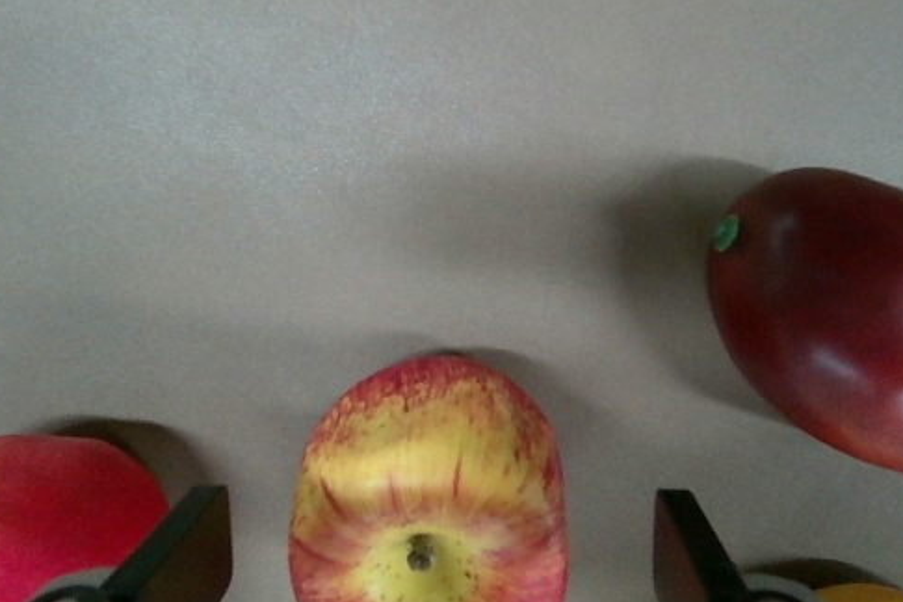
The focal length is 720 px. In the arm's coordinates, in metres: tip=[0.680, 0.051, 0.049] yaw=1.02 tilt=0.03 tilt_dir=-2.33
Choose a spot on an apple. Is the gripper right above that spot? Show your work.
Apple: pixel (428, 543)
Going straight down, the gripper lands at: (441, 529)
Error right in the image ≈ -0.003 m
Error up in the image ≈ 0.001 m
Image right, in the arm's axes = (cos(yaw), sin(yaw)) = (cos(1.02), sin(1.02)) = (0.523, 0.852)
Image up, in the arm's axes = (-sin(yaw), cos(yaw)) = (-0.852, 0.523)
Move = error right × image right + error up × image up = -0.003 × (0.523, 0.852) + 0.001 × (-0.852, 0.523) = (-0.002, -0.002) m
New position = tip + move = (0.680, 0.051) + (-0.002, -0.002) = (0.678, 0.049) m
Length of the move = √((-0.002)² + (-0.002)²) = 0.003 m
Lined up (within 0.02 m)? 0.003 < 0.02, so yes
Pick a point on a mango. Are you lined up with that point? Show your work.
Mango: pixel (900, 342)
Going straight down, the gripper lands at: (441, 529)
Error right in the image ≈ 0.099 m
Error up in the image ≈ 0.043 m
Image right, in the arm's axes = (cos(yaw), sin(yaw)) = (cos(1.02), sin(1.02)) = (0.523, 0.852)
Image up, in the arm's axes = (-sin(yaw), cos(yaw)) = (-0.852, 0.523)
Move = error right × image right + error up × image up = 0.099 × (0.523, 0.852) + 0.043 × (-0.852, 0.523) = (0.015, 0.107) m
New position = tip + move = (0.680, 0.051) + (0.015, 0.107) = (0.695, 0.158) m
Length of the move = √(0.015² + 0.107²) = 0.108 m
Lined up (within 0.02 m)? 0.108 ≥ 0.02, so no
